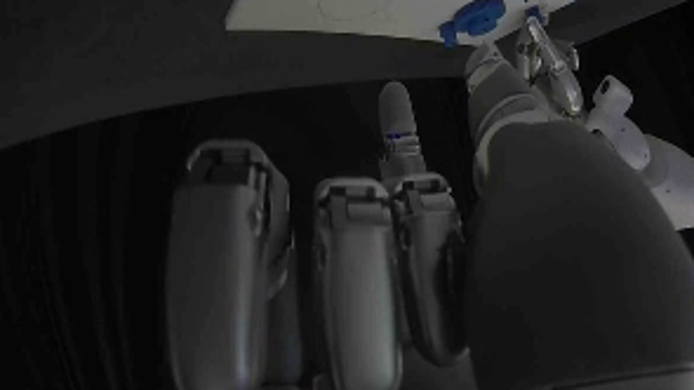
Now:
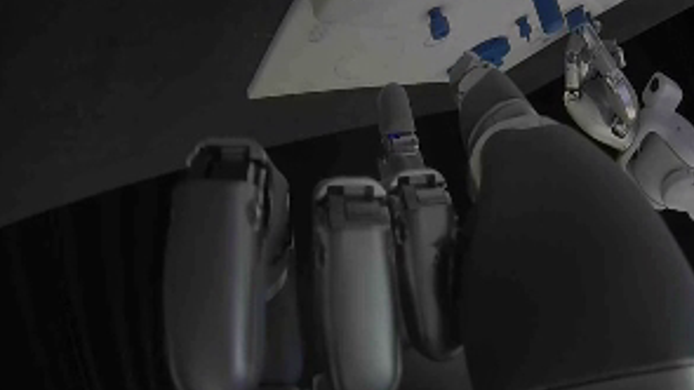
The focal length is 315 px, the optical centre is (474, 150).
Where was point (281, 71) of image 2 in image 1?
[261, 0]
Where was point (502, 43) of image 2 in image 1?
[497, 3]
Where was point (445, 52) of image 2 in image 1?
[439, 3]
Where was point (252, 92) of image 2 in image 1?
[230, 23]
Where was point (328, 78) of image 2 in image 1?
[311, 16]
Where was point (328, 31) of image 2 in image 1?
out of view
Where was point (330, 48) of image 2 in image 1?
out of view
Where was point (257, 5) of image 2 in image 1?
out of view
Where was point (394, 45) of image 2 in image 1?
out of view
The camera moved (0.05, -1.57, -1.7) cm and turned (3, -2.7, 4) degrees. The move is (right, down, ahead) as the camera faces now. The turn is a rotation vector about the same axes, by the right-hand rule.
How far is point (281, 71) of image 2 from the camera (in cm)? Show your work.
Same point in image 1: (261, 0)
Lens distortion: too large to triangulate
Estimated depth ≈ 20.5 cm
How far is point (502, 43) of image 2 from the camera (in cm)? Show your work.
Same point in image 1: (497, 3)
Lens distortion: too large to triangulate
Estimated depth ≈ 35.2 cm
